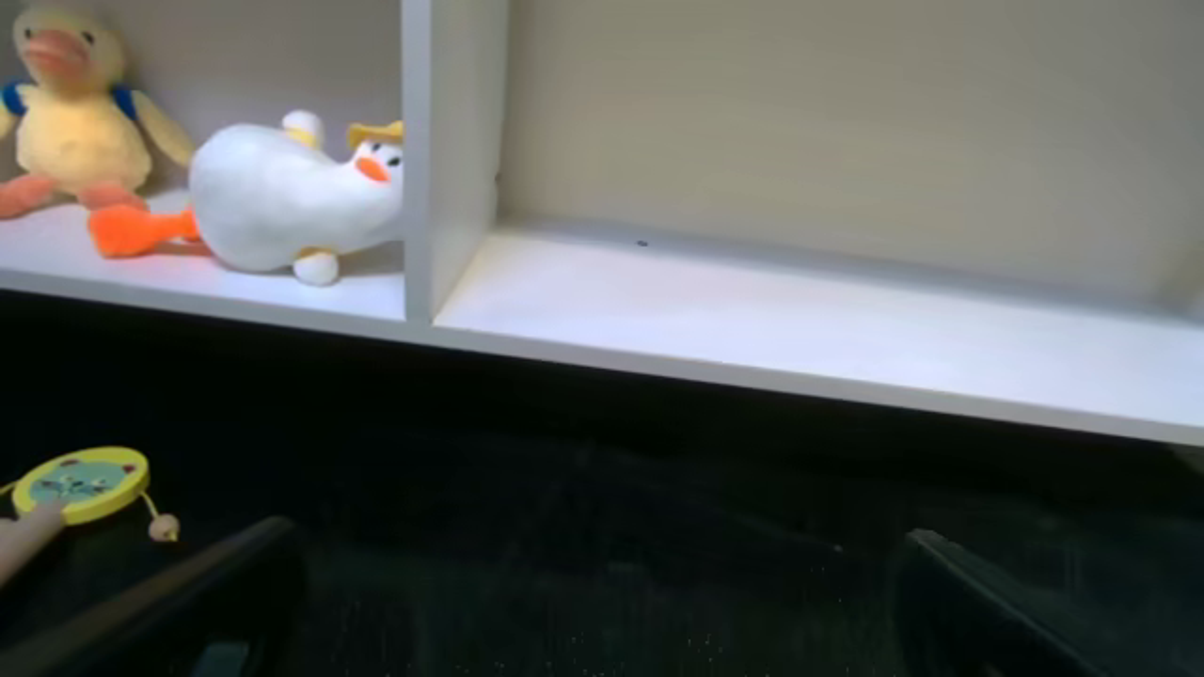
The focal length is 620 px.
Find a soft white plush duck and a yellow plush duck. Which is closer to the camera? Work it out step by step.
Soft white plush duck: pixel (290, 207), depth: about 30.6 cm
Yellow plush duck: pixel (72, 111), depth: about 36.4 cm
Comparison: 30.6 < 36.4
Answer: soft white plush duck
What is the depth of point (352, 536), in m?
0.296
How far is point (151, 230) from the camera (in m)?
0.328
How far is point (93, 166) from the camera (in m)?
0.372
